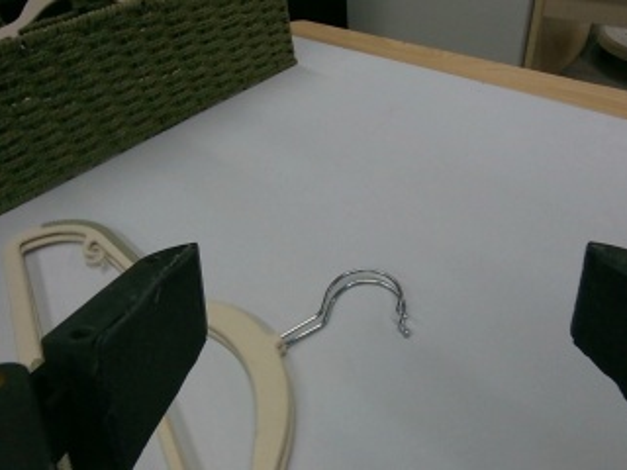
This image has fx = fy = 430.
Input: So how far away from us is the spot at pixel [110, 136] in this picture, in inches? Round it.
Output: About 16in.
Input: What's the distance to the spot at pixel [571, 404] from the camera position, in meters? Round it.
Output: Approximately 0.20m.
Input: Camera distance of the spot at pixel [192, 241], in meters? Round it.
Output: Roughly 0.33m from the viewpoint.
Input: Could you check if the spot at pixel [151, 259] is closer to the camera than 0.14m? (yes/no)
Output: yes
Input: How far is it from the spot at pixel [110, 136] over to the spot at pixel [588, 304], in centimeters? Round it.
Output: About 43cm apart.
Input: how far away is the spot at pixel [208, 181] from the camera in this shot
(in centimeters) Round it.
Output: 38cm, roughly.
